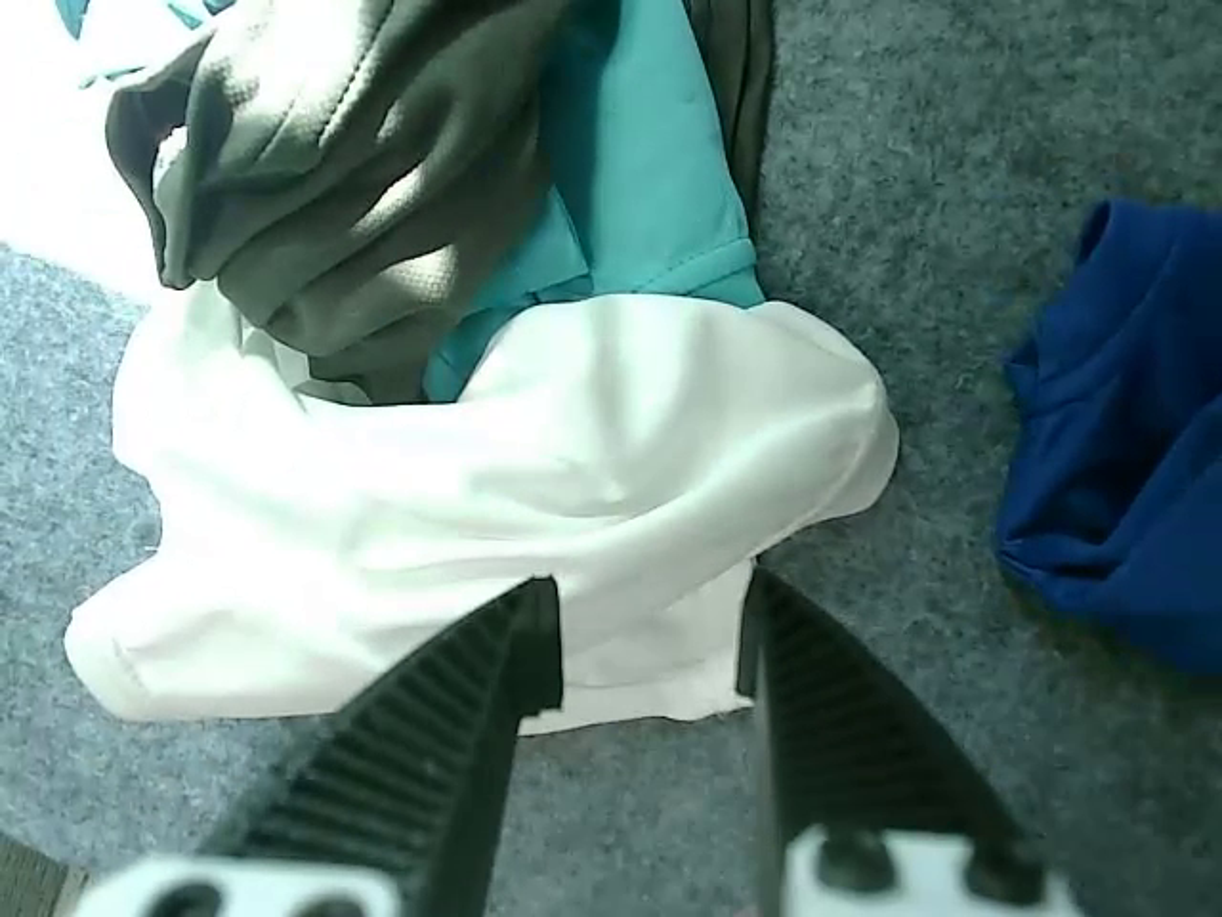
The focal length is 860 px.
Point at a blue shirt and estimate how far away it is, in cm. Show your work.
Pixel: (1127, 438)
Opposite edges: (1109, 201), (1109, 627)
Size in pixels = 627 - 201 = 426 px
Physical size ≈ 11.1 cm
Depth = focal length · physical size / size in pixels = 860 · 11.1 / 426 = 22.4 cm
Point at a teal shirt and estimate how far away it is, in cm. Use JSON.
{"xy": [642, 174], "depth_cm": 22.7}
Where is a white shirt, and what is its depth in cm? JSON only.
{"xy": [476, 459], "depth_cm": 19.0}
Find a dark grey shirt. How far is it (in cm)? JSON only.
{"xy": [342, 136], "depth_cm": 16.9}
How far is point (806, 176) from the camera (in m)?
0.25
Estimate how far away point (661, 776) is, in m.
0.27
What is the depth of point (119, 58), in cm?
19.3
